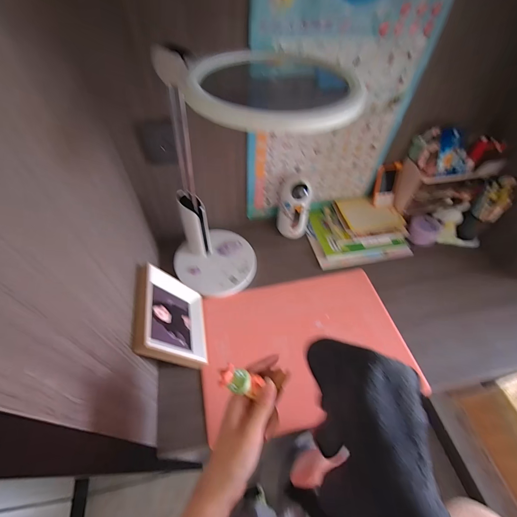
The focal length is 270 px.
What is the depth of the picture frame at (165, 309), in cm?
55.9
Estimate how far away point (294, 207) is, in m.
0.73
